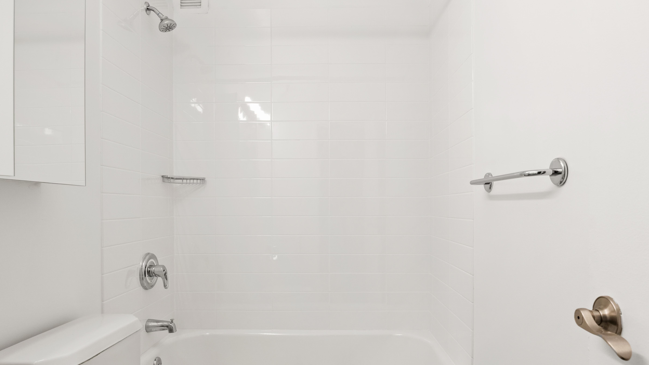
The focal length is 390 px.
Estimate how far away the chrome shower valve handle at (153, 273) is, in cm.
197.5
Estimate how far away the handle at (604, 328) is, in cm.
62.5
